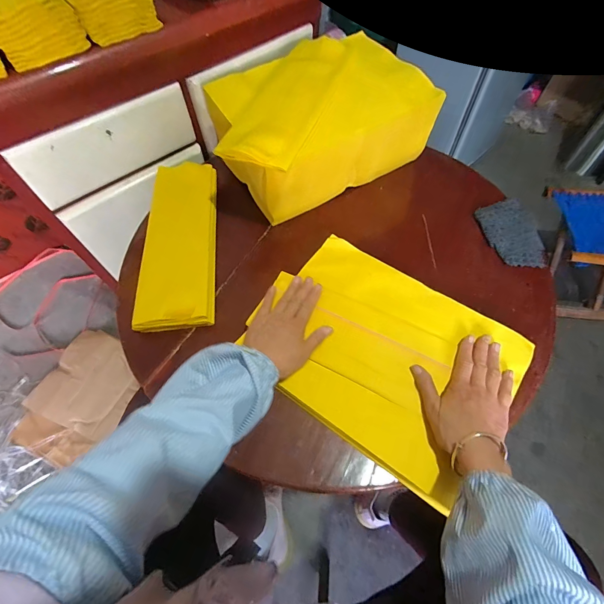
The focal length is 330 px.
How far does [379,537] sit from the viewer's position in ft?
2.593

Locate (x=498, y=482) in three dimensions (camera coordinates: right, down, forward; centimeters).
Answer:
(19.4, 17.8, 32.7)

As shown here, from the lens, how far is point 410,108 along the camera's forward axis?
57.7cm

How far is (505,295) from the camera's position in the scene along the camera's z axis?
57.0cm

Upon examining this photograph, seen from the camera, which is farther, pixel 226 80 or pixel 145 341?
pixel 226 80

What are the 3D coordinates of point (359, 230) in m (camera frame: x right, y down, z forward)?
(0.116, -0.144, 0.666)

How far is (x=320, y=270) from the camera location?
552 millimetres

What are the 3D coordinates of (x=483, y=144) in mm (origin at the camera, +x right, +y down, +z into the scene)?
(739, -640, 1350)

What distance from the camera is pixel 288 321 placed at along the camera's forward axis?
19.02 inches

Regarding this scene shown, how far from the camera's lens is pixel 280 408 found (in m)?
0.453

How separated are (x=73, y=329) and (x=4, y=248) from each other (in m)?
0.432

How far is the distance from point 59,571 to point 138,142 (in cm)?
71.7

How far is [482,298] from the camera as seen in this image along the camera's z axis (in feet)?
1.899

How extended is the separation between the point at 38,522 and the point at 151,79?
0.723 m

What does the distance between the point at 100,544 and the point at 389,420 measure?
338mm

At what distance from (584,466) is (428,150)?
94.6cm

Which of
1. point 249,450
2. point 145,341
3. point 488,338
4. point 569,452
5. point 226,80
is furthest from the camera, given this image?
point 569,452

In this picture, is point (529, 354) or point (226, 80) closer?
point (529, 354)

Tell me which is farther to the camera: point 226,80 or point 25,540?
point 226,80

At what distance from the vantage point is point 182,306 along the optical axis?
515 millimetres

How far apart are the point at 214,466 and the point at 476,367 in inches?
14.06

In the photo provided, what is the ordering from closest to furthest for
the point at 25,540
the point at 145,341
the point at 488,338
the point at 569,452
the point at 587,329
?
the point at 25,540
the point at 488,338
the point at 145,341
the point at 569,452
the point at 587,329

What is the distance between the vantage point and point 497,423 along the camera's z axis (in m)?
0.409
